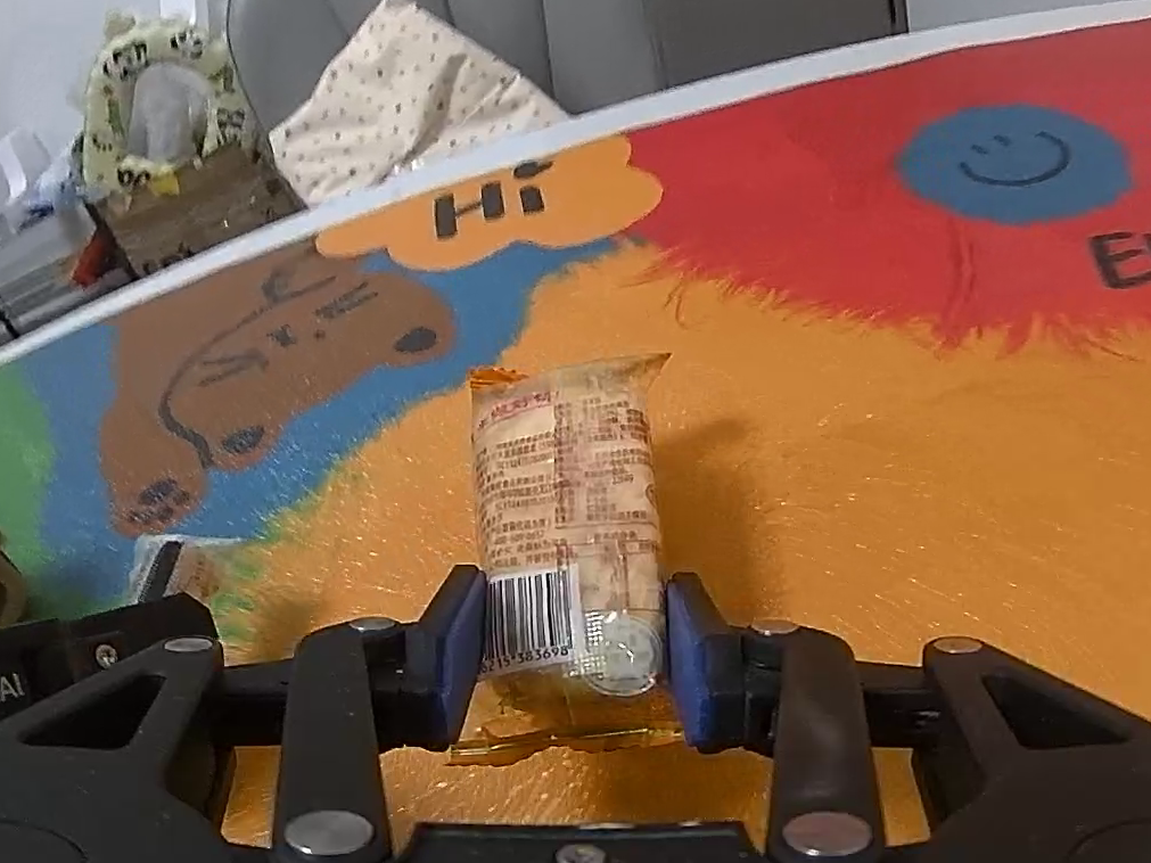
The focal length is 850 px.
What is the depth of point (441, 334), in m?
0.30
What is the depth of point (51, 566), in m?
0.26
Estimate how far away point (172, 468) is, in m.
0.28
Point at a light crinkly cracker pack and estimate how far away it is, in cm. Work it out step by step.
Pixel: (566, 504)
Edges: (481, 560), (658, 556)
Apparent span = sqrt((658 - 481)**2 + (560 - 556)**2) = 177 px
Actual span ~ 3.0 cm
Distance = focal length * actual span / apparent span = 850 * 3.0 / 177 = 14.4 cm
